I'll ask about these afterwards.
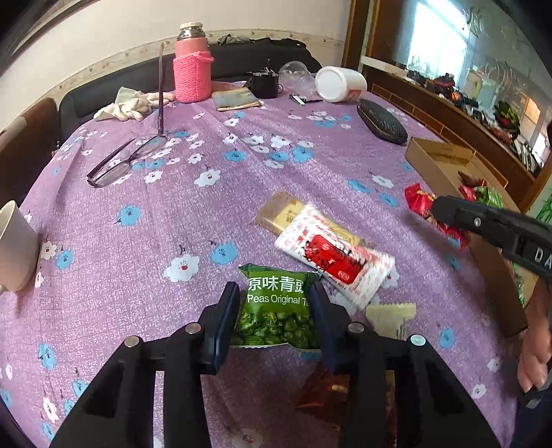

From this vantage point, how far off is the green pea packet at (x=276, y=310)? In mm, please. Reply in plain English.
It's 97 millimetres away.

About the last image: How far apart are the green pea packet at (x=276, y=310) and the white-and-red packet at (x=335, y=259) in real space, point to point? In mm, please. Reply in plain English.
Around 52 millimetres.

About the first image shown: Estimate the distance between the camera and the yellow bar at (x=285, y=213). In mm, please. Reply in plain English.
163 millimetres or so.

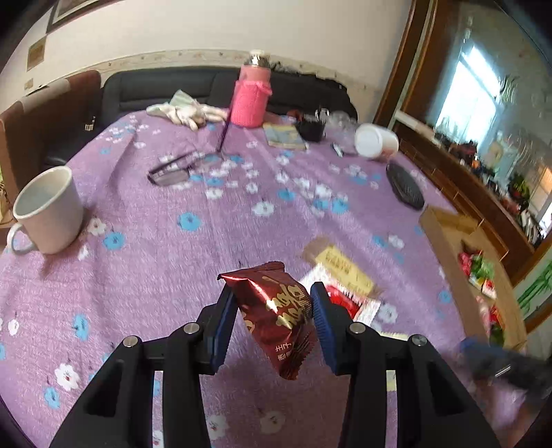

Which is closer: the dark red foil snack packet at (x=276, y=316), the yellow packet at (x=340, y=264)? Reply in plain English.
Pretty sure it's the dark red foil snack packet.

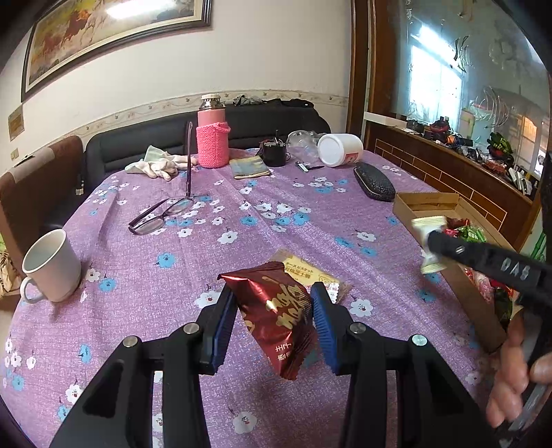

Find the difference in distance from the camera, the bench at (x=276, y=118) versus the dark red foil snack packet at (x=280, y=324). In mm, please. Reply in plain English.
About 1258 millimetres further away.

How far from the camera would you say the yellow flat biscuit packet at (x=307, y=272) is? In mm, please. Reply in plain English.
Estimated at 217 millimetres.

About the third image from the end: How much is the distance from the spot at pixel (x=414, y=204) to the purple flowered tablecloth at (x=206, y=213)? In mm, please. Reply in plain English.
168 millimetres

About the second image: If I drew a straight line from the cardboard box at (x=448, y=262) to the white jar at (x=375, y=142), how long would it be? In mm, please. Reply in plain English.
The distance is about 323 millimetres.

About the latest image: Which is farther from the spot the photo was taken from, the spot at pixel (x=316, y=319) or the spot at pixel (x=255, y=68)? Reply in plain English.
The spot at pixel (x=255, y=68) lies farther out.

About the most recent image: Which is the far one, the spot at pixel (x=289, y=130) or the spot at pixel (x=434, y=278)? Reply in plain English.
I think the spot at pixel (x=289, y=130).

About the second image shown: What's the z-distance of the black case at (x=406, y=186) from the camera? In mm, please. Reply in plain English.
Somewhere near 343 millimetres.

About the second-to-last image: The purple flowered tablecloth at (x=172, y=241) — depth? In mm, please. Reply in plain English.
190 millimetres from the camera.

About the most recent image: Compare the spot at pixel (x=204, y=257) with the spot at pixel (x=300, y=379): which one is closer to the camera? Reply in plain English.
That's the spot at pixel (x=300, y=379).

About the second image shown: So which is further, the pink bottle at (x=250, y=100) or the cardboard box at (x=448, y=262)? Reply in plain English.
The pink bottle, by depth.

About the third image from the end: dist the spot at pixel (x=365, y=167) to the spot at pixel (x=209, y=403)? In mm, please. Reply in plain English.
The distance is about 269 millimetres.

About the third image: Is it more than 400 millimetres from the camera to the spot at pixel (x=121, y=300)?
No.

